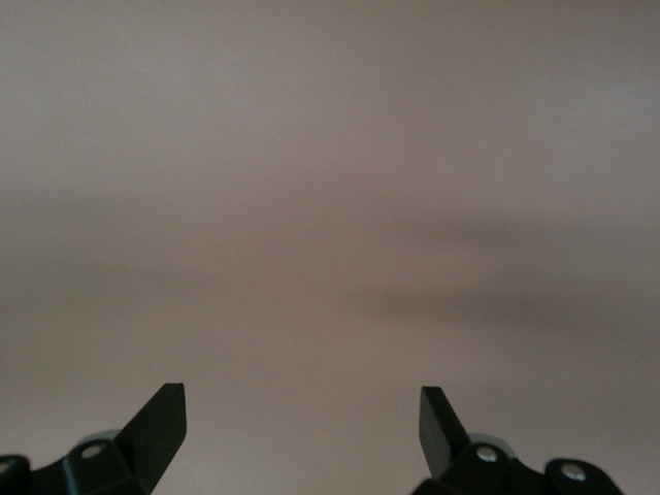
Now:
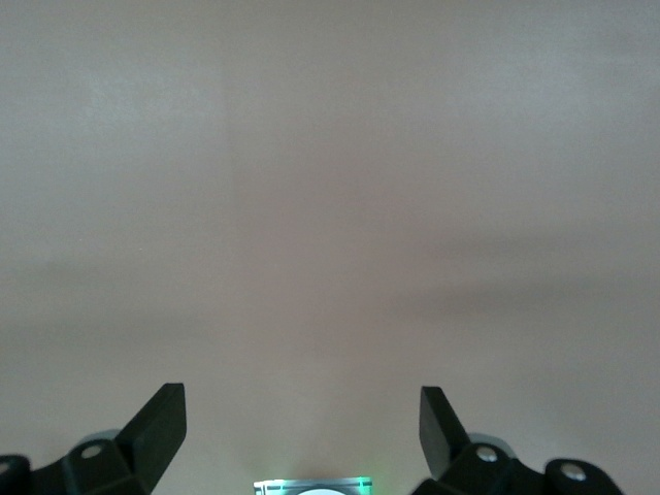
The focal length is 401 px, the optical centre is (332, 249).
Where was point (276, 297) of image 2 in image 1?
[417, 383]
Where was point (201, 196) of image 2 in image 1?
[354, 260]
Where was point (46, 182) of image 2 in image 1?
[177, 220]
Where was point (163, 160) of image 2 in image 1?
[318, 214]
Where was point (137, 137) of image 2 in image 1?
[292, 184]
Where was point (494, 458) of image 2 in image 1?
on the gripper
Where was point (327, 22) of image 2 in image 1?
[552, 77]
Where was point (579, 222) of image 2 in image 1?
out of view
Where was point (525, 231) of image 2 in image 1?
out of view
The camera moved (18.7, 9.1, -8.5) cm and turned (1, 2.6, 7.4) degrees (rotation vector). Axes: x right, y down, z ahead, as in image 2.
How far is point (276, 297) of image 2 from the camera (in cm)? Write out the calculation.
In image 1: (417, 383)
Lens distortion: small
With the camera's turn undone = (417, 383) rotated by (-1, -2.6, -7.4) degrees = (416, 379)
Shift in x = 416 - 276 = 140 px
Pixels from centre = 416 - 332 = 84 px
Depth = (focal length * move right - pixels from centre * move ahead) / shift = (401 * 18.7 - 84 * (-8.5)) / 140 = (7498.7 - (-714)) / 140 = 8212.7 / 140 = 58.7 cm
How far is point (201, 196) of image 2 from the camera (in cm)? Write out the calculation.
In image 1: (354, 260)
Lens distortion: small
With the camera's turn undone = (354, 260) rotated by (-1, -2.6, -7.4) degrees = (338, 265)
Shift in x = 338 - 201 = 137 px
Pixels from centre = 338 - 332 = 6 px
Depth = (focal length * move right - pixels from centre * move ahead) / shift = (401 * 18.7 - 6 * (-8.5)) / 137 = (7498.7 - (-51)) / 137 = 7549.7 / 137 = 55.1 cm
